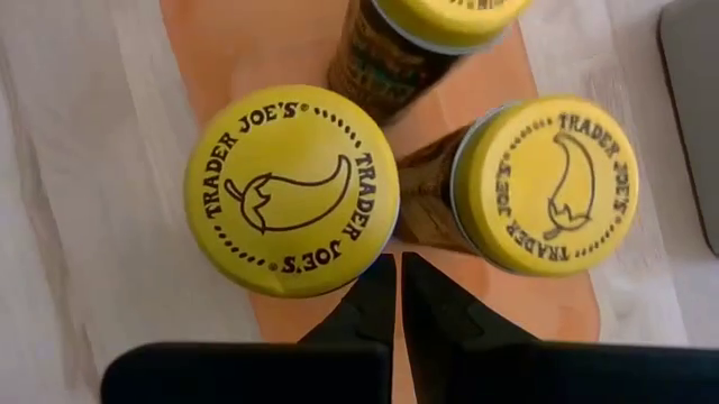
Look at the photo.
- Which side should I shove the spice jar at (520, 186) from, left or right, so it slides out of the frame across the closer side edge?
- Left.
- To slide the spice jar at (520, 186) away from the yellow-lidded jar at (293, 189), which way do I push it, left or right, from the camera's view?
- Right.
